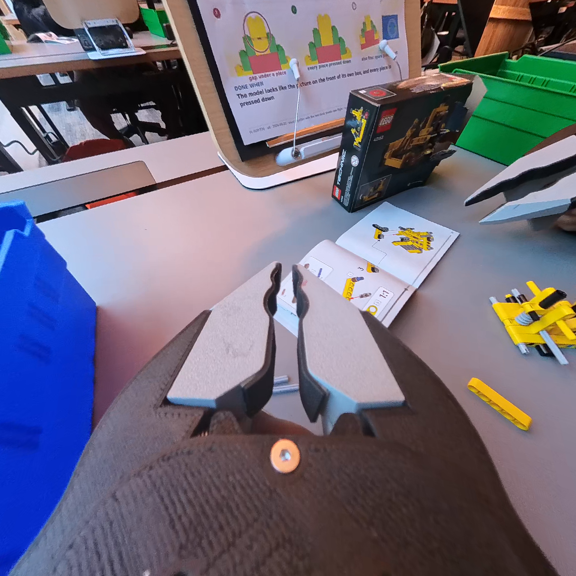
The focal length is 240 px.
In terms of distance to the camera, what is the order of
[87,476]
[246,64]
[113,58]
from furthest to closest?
[113,58], [246,64], [87,476]

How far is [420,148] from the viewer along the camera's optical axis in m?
0.30

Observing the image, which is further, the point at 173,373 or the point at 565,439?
the point at 565,439

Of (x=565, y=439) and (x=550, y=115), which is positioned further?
(x=550, y=115)

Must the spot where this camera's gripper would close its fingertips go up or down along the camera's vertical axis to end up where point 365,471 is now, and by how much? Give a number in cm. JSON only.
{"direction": "down", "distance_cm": 5.1}

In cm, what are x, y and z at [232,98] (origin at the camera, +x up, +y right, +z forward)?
(18.8, -5.5, 23.9)

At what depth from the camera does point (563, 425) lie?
0.17m

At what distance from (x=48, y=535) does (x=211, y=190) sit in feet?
1.24

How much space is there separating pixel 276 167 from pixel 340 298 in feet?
0.78

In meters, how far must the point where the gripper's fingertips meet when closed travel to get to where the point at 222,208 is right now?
0.22

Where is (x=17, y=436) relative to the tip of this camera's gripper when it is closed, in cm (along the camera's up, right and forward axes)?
(-8.1, -12.1, -4.4)

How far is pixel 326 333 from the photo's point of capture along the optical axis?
8.5 centimetres

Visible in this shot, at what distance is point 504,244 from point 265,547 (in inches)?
14.48

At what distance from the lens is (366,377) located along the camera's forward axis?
0.07 m

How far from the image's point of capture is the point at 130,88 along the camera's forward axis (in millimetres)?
1195

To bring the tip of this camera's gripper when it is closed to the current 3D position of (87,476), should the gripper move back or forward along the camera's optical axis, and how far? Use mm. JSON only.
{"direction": "back", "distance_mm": 102}

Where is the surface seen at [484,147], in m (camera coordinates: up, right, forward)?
(0.240, 0.337, 0.414)

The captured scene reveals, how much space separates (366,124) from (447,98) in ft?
0.35

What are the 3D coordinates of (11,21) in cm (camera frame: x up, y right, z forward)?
(200.7, -208.4, 182.2)

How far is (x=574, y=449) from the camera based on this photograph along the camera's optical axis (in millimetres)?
160

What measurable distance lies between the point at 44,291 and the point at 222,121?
0.21m

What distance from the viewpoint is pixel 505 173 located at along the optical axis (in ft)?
0.84

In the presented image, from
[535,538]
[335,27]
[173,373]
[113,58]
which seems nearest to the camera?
[173,373]

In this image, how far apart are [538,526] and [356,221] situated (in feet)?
0.95

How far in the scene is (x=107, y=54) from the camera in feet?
3.44

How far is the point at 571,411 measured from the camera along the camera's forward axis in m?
0.17

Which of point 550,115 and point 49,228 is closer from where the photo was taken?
point 49,228
